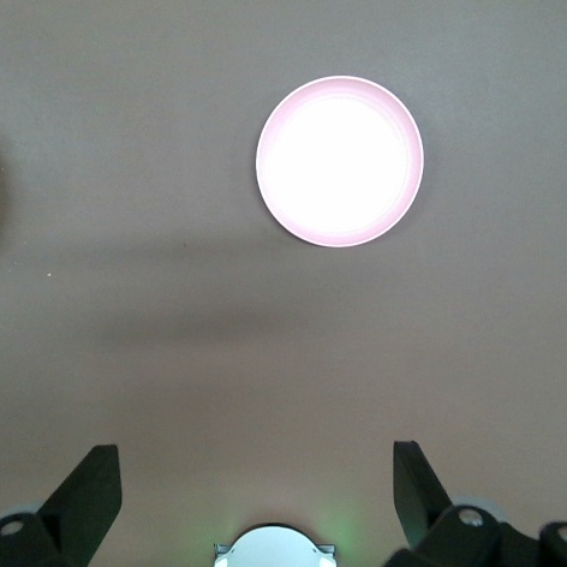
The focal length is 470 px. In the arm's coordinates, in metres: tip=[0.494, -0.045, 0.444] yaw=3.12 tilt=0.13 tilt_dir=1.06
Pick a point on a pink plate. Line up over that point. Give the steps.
Pink plate: pixel (339, 159)
Spot straight below the gripper: (297, 246)
Offset right in the image ≈ 0.052 m
Offset up in the image ≈ 0.108 m
Image right, in the arm's axes = (cos(yaw), sin(yaw)) = (cos(3.12), sin(3.12)) = (-1.000, 0.022)
Image up, in the arm's axes = (-sin(yaw), cos(yaw)) = (-0.022, -1.000)
Move = offset right × image right + offset up × image up = 0.052 × (-1.000, 0.022) + 0.108 × (-0.022, -1.000) = (-0.054, -0.107) m
Goal = tip + move = (0.494, -0.045) + (-0.054, -0.107) = (0.440, -0.152) m
Length of the move = √((-0.054)² + (-0.107)²) = 0.120 m
Lined up before moving (within 0.02 m)? 0.120 ≥ 0.02, so no
